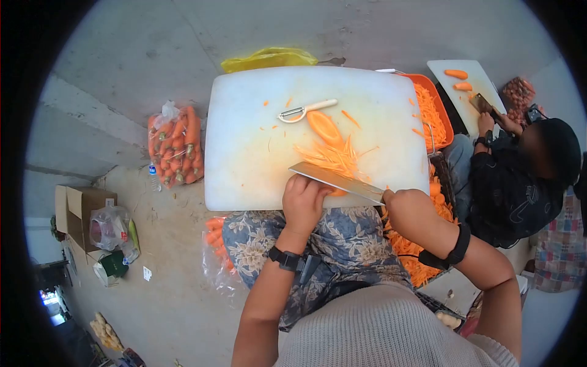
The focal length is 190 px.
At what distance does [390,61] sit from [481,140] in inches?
20.92

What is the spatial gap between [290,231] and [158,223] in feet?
2.973

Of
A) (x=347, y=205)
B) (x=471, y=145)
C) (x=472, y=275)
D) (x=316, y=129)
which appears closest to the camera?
(x=472, y=275)

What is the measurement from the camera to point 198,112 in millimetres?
650

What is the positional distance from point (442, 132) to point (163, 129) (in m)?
1.061

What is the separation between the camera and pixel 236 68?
1.707 ft

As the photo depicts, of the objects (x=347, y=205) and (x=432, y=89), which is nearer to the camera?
(x=347, y=205)

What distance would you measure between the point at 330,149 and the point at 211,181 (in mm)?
283

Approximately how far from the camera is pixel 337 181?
1.215 ft

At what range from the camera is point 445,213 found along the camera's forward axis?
60.0 cm

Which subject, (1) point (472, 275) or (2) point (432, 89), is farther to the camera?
(2) point (432, 89)

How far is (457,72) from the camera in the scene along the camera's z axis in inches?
19.28

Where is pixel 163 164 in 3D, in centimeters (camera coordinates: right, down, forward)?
(-61.7, -12.7, 60.5)

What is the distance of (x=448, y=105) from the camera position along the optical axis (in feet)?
1.860

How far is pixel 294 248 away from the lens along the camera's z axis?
353mm

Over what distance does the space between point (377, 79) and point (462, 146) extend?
409mm

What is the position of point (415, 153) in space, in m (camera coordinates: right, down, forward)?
(0.266, -0.102, 0.414)

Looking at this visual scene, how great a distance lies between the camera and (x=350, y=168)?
40.5cm

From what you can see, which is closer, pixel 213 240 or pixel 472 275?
pixel 472 275

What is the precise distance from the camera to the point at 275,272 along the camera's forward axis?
0.330 metres

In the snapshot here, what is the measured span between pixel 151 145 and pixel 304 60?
66.0cm

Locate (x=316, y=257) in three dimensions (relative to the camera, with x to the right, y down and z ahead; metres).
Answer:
(0.012, 0.128, 0.368)

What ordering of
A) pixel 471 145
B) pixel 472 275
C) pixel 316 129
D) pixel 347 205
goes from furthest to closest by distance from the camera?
pixel 471 145 > pixel 347 205 > pixel 316 129 > pixel 472 275
